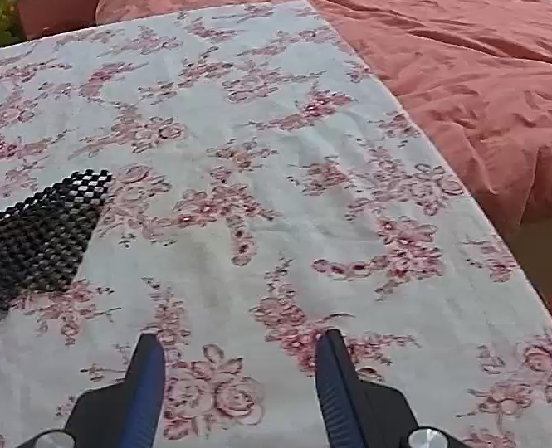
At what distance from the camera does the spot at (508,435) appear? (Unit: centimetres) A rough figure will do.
About 15 centimetres
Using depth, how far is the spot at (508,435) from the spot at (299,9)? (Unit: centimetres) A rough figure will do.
About 43 centimetres
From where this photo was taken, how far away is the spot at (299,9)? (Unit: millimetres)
About 473 millimetres
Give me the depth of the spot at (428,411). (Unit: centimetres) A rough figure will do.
About 16 centimetres
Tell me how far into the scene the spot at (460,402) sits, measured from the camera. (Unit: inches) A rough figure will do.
About 7 inches
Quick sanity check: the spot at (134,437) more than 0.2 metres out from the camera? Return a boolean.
False
